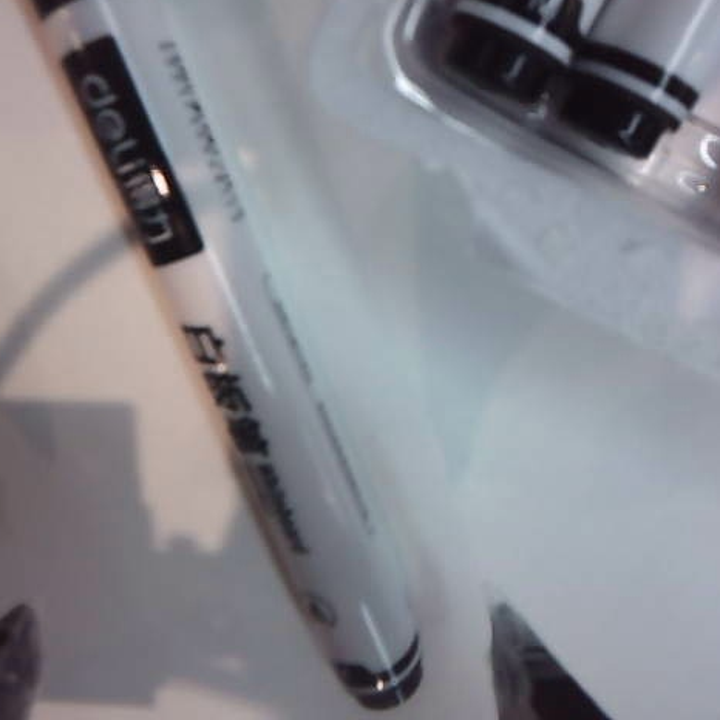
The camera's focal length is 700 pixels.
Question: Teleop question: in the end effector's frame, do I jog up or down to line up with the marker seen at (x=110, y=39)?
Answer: up

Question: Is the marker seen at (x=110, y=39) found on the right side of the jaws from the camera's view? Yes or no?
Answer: no

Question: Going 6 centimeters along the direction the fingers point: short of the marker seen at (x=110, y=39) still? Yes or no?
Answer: no

